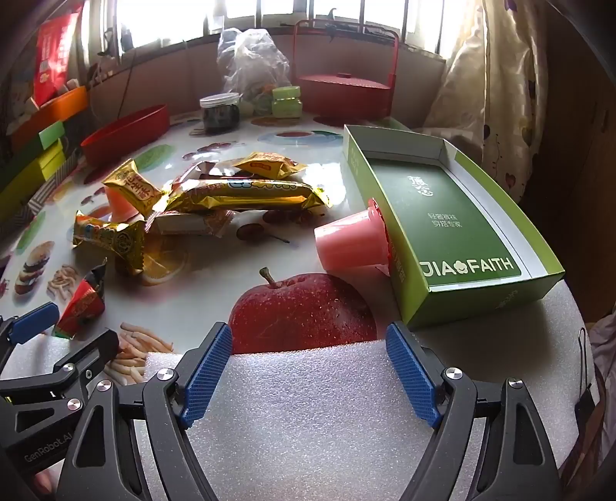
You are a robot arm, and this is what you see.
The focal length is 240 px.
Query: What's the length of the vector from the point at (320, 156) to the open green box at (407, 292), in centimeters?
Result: Roughly 20.8 cm in a straight line.
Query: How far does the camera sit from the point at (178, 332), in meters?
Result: About 0.121 m.
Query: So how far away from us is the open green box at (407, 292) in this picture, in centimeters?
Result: Approximately 11.9 cm.
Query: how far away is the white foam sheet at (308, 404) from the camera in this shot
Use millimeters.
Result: That's 96 mm.
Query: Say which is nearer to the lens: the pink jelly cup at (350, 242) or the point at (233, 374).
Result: The point at (233, 374) is nearer.
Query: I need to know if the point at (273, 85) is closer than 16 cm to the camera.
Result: no
